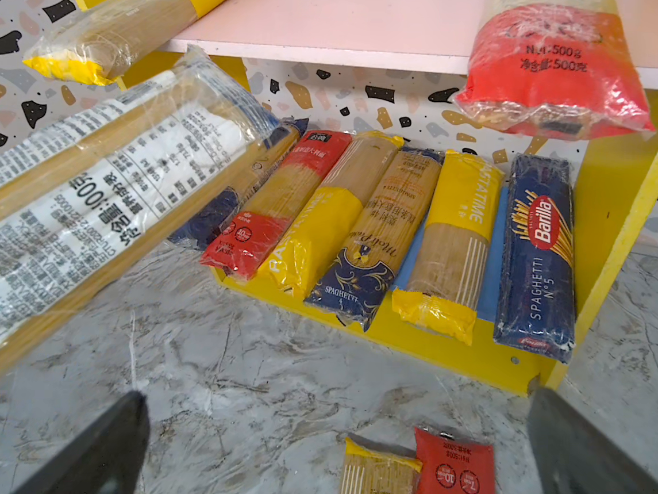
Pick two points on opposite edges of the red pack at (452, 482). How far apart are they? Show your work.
True size ≈ 8.0 cm
Edges: (419, 482), (495, 482)
Size in the image = 495 - 419 = 76 px
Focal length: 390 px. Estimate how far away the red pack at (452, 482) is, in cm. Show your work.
Depth = focal length * true size / size in the image = 390 * 8.0 / 76 = 41.1 cm
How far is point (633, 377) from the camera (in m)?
0.482
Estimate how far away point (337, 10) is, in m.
0.355
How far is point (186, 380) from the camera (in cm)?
54.9
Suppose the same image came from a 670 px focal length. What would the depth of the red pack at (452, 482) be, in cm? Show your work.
Depth = focal length * true size / size in the image = 670 * 8.0 / 76 = 70.5 cm
